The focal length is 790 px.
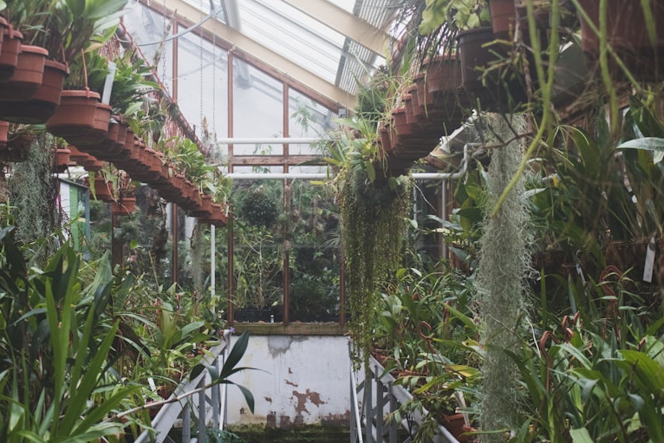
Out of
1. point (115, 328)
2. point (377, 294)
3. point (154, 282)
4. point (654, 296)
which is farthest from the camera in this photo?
point (154, 282)

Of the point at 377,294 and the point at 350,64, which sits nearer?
the point at 377,294

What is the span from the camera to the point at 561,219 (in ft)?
10.9

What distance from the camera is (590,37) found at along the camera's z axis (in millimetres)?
1142

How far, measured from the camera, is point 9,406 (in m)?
1.68

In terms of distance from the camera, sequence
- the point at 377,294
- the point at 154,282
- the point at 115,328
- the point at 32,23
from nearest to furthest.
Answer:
the point at 115,328
the point at 32,23
the point at 377,294
the point at 154,282

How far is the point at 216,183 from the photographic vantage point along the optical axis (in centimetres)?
709

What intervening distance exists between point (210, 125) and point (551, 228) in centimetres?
677

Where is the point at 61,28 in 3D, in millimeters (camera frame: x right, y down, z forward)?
(-791, -566, 2269)

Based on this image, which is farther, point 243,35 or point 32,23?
point 243,35

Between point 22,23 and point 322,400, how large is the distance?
23.4ft

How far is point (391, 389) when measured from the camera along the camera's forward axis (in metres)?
4.04

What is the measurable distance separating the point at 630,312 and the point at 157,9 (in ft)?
25.3

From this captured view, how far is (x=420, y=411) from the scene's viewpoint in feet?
10.0

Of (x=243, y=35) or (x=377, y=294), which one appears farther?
(x=243, y=35)

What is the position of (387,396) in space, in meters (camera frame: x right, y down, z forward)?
(0.30, 0.97, 4.44)

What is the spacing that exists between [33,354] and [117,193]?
3907mm

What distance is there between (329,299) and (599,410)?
24.2ft

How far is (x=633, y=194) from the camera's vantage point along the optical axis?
2.92 metres

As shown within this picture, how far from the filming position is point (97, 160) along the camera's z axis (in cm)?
424

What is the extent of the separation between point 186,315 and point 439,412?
2.70 m

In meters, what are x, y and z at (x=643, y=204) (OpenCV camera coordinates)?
(1.05, -0.06, 2.73)

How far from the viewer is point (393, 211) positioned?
4.79m
